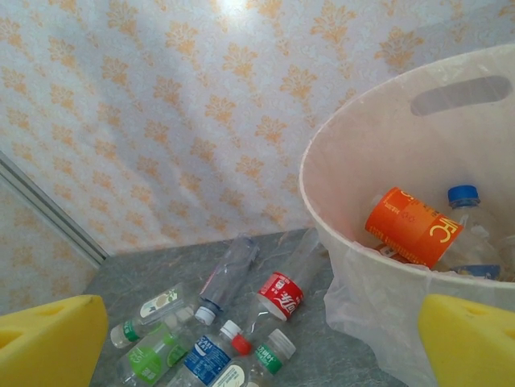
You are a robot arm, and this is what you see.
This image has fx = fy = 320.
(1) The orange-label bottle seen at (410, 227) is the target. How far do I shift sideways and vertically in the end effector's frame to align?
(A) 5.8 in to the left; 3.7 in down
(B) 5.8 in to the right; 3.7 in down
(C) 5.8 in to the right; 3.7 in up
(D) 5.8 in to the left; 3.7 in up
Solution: B
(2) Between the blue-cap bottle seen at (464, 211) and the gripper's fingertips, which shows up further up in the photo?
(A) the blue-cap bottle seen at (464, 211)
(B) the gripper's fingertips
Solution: A
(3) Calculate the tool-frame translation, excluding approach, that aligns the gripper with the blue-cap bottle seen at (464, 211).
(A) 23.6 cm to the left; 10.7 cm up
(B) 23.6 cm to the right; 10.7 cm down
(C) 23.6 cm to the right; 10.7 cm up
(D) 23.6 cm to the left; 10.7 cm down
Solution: B
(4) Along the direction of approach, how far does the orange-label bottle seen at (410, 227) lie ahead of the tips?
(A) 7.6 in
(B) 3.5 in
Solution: A
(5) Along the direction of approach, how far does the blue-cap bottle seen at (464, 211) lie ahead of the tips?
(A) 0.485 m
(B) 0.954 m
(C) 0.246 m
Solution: C
